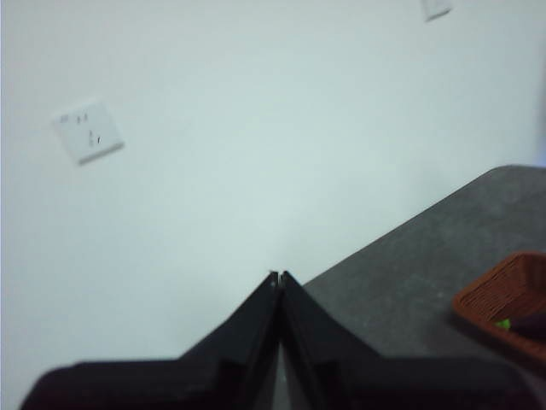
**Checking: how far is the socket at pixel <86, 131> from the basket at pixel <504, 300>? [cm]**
About 78.9 cm, straight-line.

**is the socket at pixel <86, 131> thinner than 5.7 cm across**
no

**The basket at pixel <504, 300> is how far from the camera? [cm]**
Maybe 66.4 cm.

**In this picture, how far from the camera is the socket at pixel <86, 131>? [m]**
Maybe 0.702 m.

